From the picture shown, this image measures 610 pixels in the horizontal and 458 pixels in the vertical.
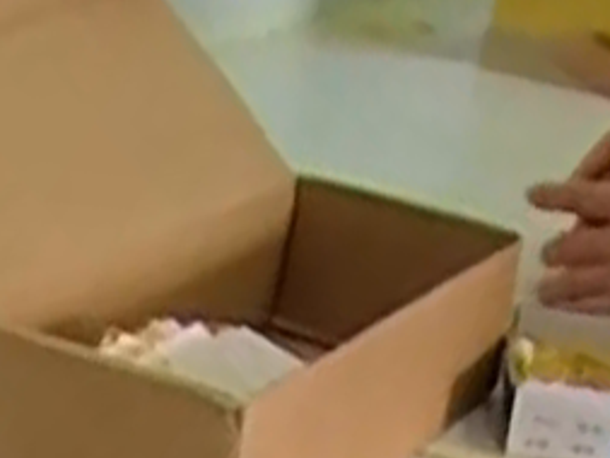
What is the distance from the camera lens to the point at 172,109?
2.594 ft

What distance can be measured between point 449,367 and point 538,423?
4.7 cm

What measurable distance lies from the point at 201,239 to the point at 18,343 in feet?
0.59

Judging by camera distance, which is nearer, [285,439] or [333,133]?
[285,439]

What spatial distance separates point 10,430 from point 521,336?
286 millimetres

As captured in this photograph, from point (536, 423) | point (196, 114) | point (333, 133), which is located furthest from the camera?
point (333, 133)

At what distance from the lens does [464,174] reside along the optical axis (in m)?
1.38

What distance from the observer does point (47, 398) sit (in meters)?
0.62

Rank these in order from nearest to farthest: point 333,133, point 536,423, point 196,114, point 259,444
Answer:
1. point 259,444
2. point 536,423
3. point 196,114
4. point 333,133

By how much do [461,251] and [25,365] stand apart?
0.26m

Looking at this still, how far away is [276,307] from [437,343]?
15.7 cm

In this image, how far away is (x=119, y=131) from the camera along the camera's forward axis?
74.4 cm

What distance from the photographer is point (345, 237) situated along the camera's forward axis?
83.5 cm

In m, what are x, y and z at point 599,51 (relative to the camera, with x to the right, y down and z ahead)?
(0.258, -0.155, 1.518)

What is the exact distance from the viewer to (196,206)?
2.618ft

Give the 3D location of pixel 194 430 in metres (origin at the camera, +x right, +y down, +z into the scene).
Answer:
(-0.038, 0.068, 0.594)

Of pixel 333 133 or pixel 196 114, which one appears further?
pixel 333 133

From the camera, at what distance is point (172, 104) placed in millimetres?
791

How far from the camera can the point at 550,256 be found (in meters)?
0.94

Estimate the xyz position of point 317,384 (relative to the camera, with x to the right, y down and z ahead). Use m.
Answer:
(0.004, 0.056, 0.633)

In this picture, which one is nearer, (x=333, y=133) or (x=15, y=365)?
(x=15, y=365)

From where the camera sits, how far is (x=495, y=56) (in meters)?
1.71

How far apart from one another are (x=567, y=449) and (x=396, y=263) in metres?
0.14
